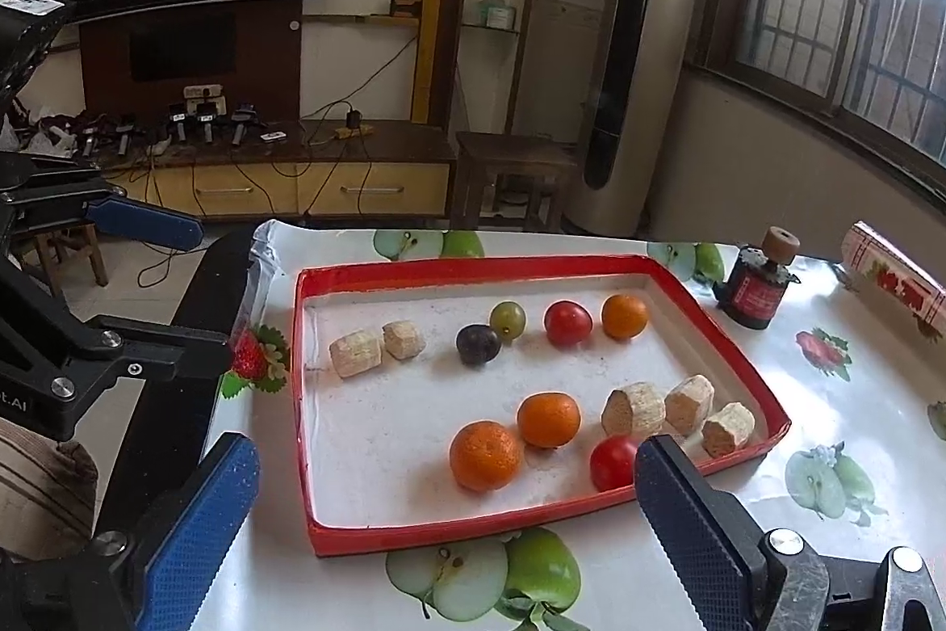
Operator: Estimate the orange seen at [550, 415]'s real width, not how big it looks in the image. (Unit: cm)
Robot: 3.5 centimetres
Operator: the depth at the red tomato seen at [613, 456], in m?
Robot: 0.242 metres
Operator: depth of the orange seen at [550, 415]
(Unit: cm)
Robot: 25.8 centimetres
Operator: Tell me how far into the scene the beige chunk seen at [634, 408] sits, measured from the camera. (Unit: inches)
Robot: 10.3 inches
